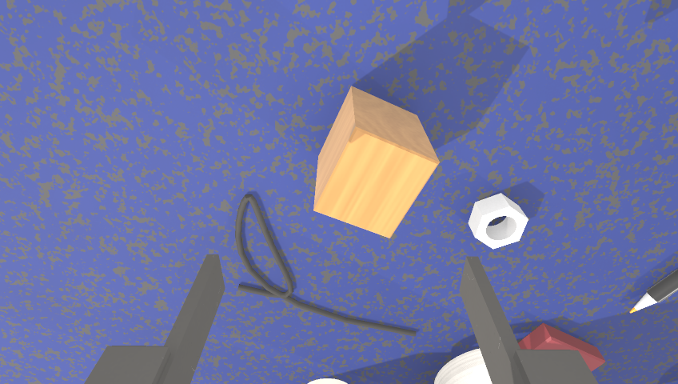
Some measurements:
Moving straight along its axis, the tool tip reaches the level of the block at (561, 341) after 3.6 inches.
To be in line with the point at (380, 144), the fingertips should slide 0.6 inches to the right.
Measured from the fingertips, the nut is 5.6 inches away.
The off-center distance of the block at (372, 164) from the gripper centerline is 0.5 inches to the right.
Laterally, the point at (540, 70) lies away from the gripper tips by 3.7 inches to the right.
